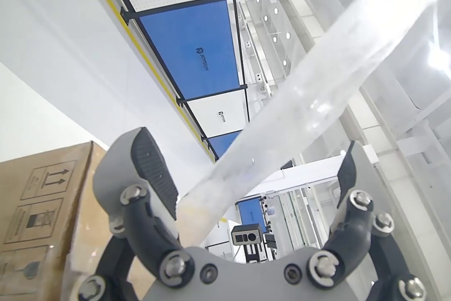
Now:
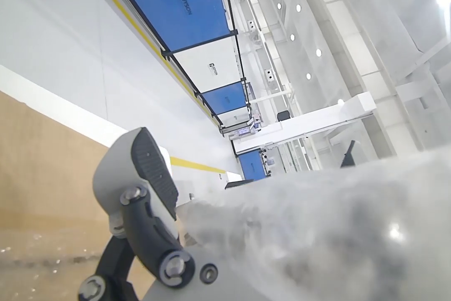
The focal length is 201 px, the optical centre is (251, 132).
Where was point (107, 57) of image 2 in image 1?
[130, 102]
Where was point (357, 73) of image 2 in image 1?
[358, 127]
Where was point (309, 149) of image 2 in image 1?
[311, 200]
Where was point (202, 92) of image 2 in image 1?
[208, 137]
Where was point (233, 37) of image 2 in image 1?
[242, 90]
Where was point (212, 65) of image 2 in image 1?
[221, 113]
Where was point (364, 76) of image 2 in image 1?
[365, 129]
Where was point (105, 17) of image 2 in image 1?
[133, 68]
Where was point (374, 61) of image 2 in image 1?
[374, 116]
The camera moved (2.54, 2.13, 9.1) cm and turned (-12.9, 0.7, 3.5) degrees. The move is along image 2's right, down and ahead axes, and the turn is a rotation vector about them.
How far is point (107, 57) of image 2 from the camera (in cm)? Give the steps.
In image 1: (130, 102)
Lens distortion: too large to triangulate
Depth ≈ 156.7 cm
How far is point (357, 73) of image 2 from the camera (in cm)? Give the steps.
In image 1: (358, 127)
Lens distortion: small
Corrected for the turn = (358, 127) rotated by (12.9, -0.7, -3.5) degrees = (357, 74)
Disparity in y = 74 - 73 = 1 px, too small to triangulate
Depth ≈ 726.4 cm
